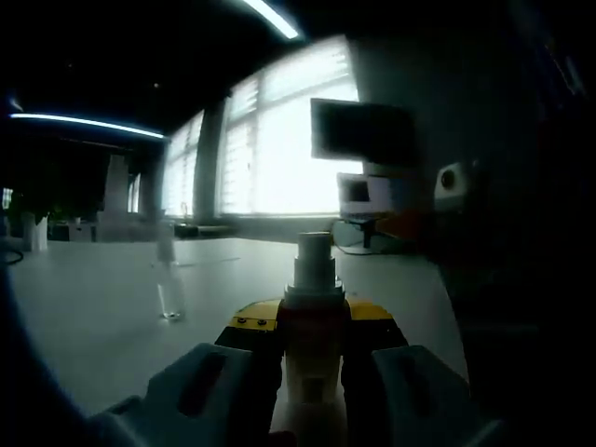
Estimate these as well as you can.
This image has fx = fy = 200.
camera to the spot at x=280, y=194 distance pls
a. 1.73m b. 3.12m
a
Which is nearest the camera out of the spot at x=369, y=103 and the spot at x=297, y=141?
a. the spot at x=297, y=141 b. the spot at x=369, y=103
b
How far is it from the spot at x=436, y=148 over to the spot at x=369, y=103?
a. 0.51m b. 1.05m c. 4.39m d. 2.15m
a
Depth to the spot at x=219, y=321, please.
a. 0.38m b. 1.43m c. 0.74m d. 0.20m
d
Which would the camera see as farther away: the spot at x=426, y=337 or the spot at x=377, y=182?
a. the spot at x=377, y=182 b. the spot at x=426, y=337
a
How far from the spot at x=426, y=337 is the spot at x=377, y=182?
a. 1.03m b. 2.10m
a
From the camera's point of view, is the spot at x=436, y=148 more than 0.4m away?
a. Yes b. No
a
